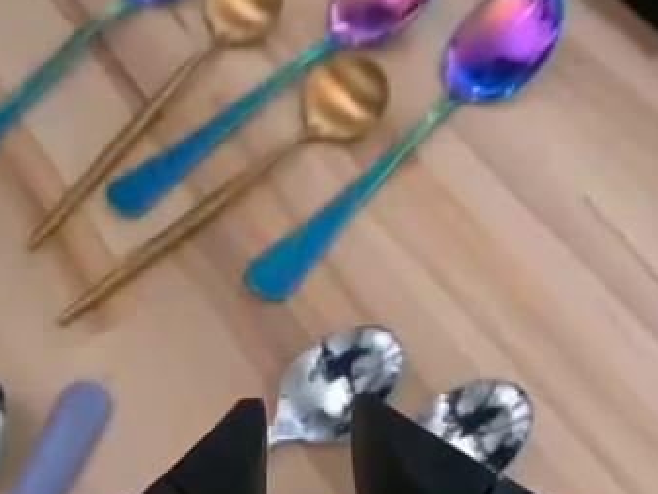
If the camera-carrying gripper advances 9 cm, do the fingertips travel past the point even with the teal handle at column 276, row 272?
No

In image coordinates, is the teal handle at column 276, row 272 located right or left of the pale lavender handle at column 69, row 436?
Right

Judging by the image, which way, down or up, should the pale lavender handle at column 69, row 436 go to reach the teal handle at column 276, row 272?
Up

In camera-relative terms, what left/right, up/down and forward/back movement carries the pale lavender handle at column 69, row 436 to the position of the gold spoon at column 346, row 84? Roughly is fine.
11 cm to the right, 14 cm up, 5 cm forward

